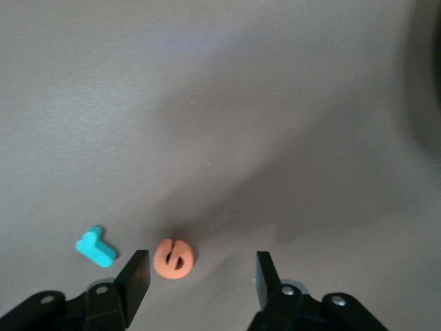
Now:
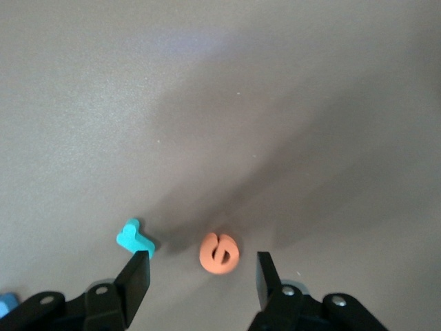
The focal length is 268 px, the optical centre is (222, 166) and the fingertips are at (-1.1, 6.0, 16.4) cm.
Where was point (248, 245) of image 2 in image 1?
[203, 251]
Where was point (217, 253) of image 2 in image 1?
[170, 259]
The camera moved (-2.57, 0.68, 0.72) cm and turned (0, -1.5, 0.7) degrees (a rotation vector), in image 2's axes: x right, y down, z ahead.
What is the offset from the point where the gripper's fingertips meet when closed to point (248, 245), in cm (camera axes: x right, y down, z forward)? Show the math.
Same point in image 1: (203, 251)
Lens distortion: small
Without the rotation = (203, 251) rotated by (0, 1.5, -0.7) degrees = (211, 251)
Shift in x = 211 - 248 = -37 px
Pixels from centre = 211 - 222 = -11 px
Depth = (focal length · move right - pixels from centre · move ahead) / shift = (268 · (-2.57) - (-11) · 0.72) / (-37) = (-688.76 - (-7.92)) / (-37) = -680.84 / (-37) = 18.4 cm
Right of the camera = (x - centre x) · depth / focal length = (248 - 222) · 18.4 / 268 = 1.8 cm
Down from the camera = (y - centre y) · depth / focal length = (245 - 166) · 18.4 / 268 = 5.4 cm
Offset = (right, down, depth) - fingertips = (1.8, 5.4, 18.4) - (-1.1, 6.0, 16.4) = (2.9, -0.6, 2.0) cm
Would closing now pinch that exact spot? no
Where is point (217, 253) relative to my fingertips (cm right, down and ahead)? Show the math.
Same point in image 1: (170, 259)
Lens distortion: small
Without the rotation = (170, 259) rotated by (0, 1.5, -0.7) degrees = (178, 259)
Shift in x = 178 - 217 = -39 px
Pixels from centre = 178 - 222 = -44 px
Depth = (focal length · move right - pixels from centre · move ahead) / shift = (268 · (-2.57) - (-44) · 0.72) / (-39) = (-688.76 - (-31.68)) / (-39) = -657.08 / (-39) = 16.8 cm
Right of the camera = (x - centre x) · depth / focal length = (217 - 222) · 16.8 / 268 = -0.3 cm
Down from the camera = (y - centre y) · depth / focal length = (253 - 166) · 16.8 / 268 = 5.5 cm
Offset = (right, down, depth) - fingertips = (-0.3, 5.5, 16.8) - (-1.1, 6.0, 16.4) = (0.8, -0.5, 0.4) cm
Would closing now pinch that exact spot? yes
